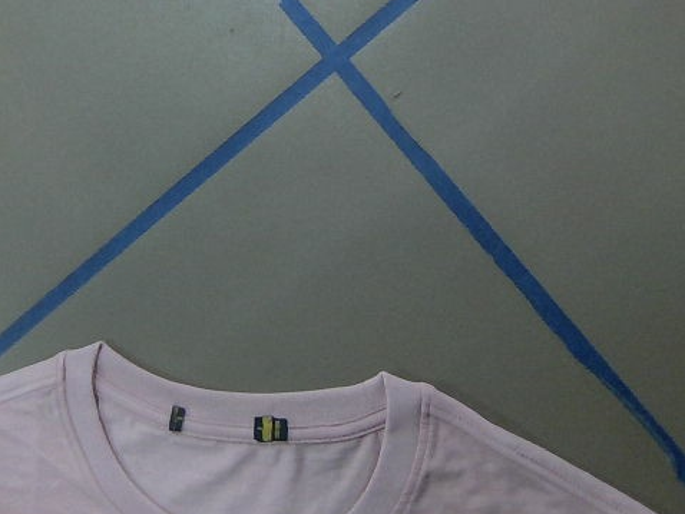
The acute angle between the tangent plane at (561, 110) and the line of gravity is 90°.
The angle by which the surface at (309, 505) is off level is 1°.
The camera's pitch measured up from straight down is 11°.
